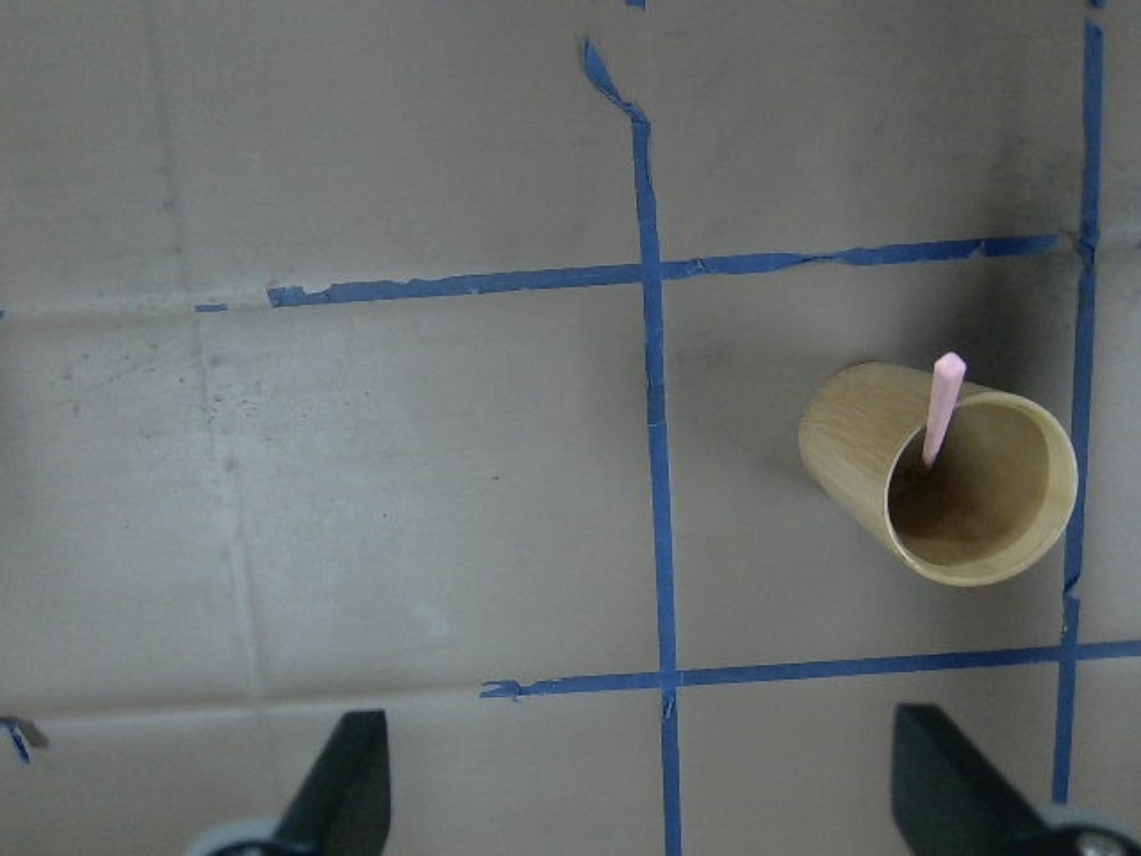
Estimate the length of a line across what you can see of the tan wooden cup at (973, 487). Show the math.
Real size ≈ 14.1 cm
Edges: (798, 439), (1068, 514)
Apparent size = sqrt((1068 - 798)^2 + (514 - 439)^2) = 280 px
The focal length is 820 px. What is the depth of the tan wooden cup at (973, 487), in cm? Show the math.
Distance from the camera = focal length * real size / apparent size = 820 * 14.1 / 280 = 41.3 cm
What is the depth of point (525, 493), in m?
0.47
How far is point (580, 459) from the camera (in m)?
0.47
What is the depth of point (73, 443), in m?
0.47
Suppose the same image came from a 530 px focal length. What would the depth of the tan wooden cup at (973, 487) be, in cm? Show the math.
Distance from the camera = focal length * real size / apparent size = 530 * 14.1 / 280 = 26.7 cm
